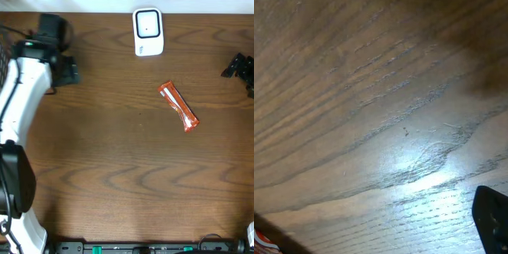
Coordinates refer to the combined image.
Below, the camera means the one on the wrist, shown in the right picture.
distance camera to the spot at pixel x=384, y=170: 16.2 centimetres
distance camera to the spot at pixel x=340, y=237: 19.2 centimetres
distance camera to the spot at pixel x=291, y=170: 17.8 centimetres
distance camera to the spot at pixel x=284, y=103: 15.9 centimetres
